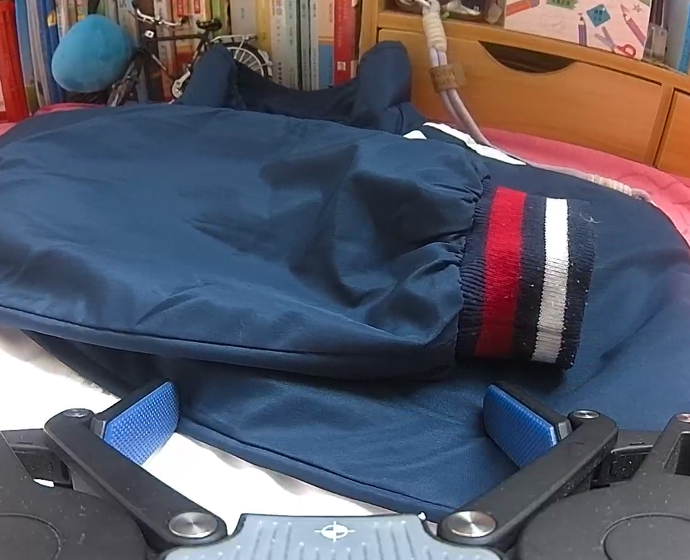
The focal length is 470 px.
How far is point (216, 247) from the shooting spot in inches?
7.47

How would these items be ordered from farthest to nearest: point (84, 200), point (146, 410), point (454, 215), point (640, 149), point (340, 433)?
point (640, 149) > point (84, 200) > point (454, 215) > point (340, 433) > point (146, 410)

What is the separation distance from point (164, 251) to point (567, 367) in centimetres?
15.4

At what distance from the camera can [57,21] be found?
14.03 inches

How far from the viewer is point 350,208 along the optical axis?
18.8 cm

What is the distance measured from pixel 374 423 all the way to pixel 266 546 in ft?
0.279

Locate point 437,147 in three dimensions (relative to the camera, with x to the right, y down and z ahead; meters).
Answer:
(0.041, -0.059, 0.204)

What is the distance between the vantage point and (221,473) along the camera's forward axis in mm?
121

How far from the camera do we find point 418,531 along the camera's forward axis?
5.5 cm

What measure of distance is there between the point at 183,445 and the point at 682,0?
44.3 centimetres

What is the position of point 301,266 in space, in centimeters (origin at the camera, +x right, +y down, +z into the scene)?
(-1.7, -0.5, 18.4)

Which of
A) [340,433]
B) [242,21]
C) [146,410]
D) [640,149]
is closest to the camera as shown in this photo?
[146,410]

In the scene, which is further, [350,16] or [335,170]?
[350,16]

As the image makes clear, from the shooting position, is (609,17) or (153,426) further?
(609,17)

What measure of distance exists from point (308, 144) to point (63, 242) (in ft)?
0.413

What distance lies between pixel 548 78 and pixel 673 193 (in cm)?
12.9

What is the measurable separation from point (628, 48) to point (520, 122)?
109mm

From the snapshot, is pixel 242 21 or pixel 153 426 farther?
pixel 242 21

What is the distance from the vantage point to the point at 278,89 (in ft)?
1.176

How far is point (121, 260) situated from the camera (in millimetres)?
157

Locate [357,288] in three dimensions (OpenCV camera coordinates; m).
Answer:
(0.004, 0.003, 0.168)

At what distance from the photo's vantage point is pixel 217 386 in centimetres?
13.7

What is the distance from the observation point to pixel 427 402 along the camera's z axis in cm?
14.3
